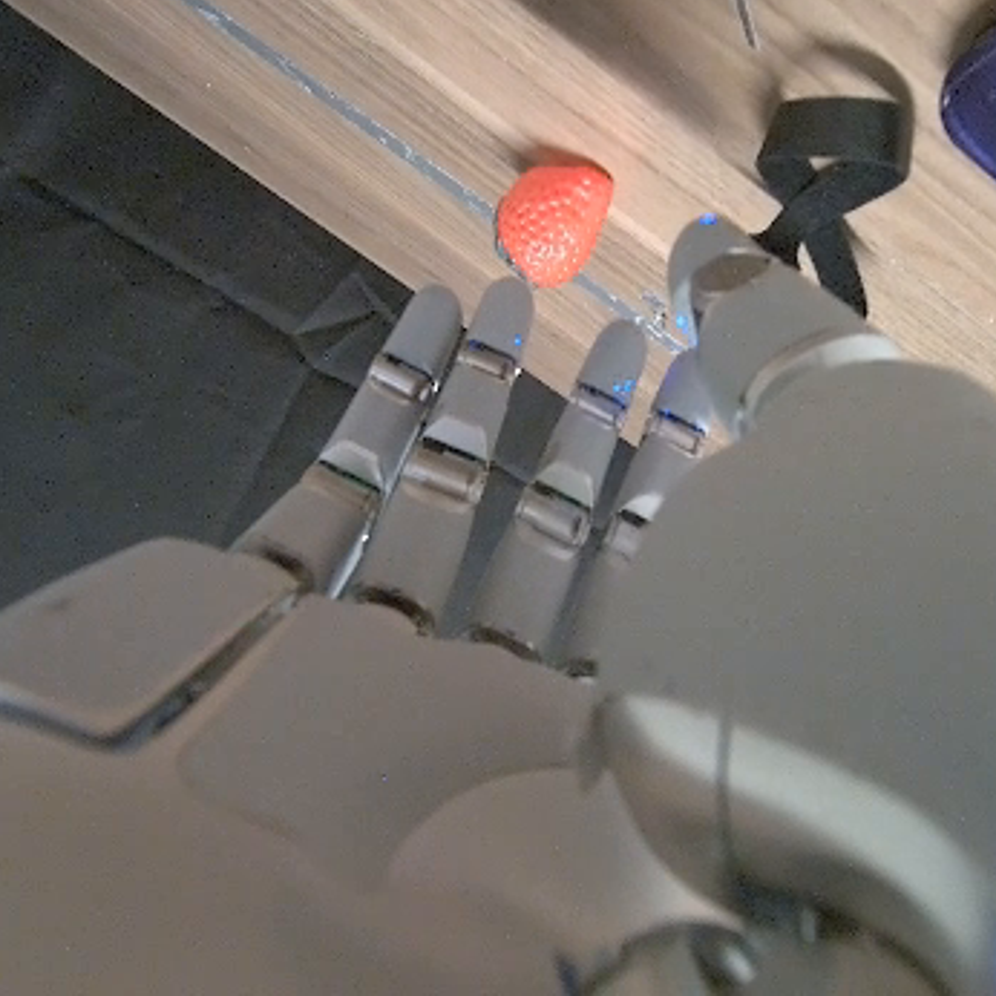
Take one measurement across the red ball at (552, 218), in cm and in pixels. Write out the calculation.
Real span ≈ 3.7 cm
Edges: (507, 196), (597, 241)
Span in pixels = sqrt((597 - 507)^2 + (241 - 196)^2) = 101 px
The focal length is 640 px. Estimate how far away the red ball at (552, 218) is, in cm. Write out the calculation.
Distance = focal length * real span / span in pixels = 640 * 3.7 / 101 = 23.4 cm
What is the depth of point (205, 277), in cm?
57.2
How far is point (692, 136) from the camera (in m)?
0.191
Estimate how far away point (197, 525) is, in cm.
57.4
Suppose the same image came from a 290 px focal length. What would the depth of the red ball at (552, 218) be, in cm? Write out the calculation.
Distance = focal length * real span / span in pixels = 290 * 3.7 / 101 = 10.6 cm
